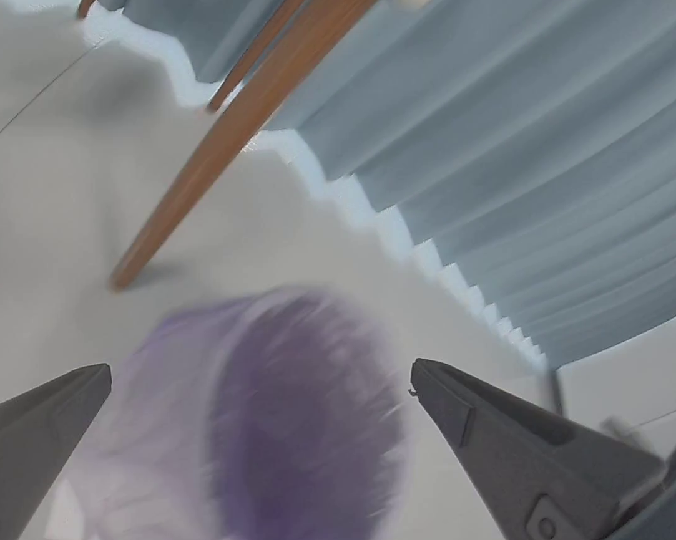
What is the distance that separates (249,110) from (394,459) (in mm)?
314

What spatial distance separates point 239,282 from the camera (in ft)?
1.661

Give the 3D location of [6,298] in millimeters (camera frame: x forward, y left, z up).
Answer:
(236, 349, -50)

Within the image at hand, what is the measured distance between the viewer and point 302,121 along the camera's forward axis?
70.7 centimetres

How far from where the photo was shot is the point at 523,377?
1.727 m

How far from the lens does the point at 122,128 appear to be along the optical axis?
0.405 m

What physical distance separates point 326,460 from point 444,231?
771mm

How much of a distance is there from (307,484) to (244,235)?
39.7cm

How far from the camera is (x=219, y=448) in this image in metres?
0.166

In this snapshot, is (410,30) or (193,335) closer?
(193,335)

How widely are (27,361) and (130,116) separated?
0.411 metres

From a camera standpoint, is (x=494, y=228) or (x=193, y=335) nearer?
(x=193, y=335)

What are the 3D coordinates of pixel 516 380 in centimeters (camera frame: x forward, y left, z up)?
(159.6, -91.5, -57.0)

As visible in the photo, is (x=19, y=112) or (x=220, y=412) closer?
(x=220, y=412)

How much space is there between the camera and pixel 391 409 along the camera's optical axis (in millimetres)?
318

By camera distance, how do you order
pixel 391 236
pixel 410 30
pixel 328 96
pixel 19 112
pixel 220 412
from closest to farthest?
pixel 220 412, pixel 19 112, pixel 410 30, pixel 328 96, pixel 391 236

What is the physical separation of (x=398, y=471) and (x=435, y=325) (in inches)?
30.55

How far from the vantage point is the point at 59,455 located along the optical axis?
5.8 cm

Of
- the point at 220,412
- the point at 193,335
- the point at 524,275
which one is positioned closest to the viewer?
the point at 220,412

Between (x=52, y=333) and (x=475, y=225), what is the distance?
108.7 cm

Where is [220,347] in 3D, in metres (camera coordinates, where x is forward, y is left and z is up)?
(0.189, 0.069, -0.049)

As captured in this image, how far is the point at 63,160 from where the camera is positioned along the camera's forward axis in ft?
1.044

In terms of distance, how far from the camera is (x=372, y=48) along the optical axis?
0.545 m
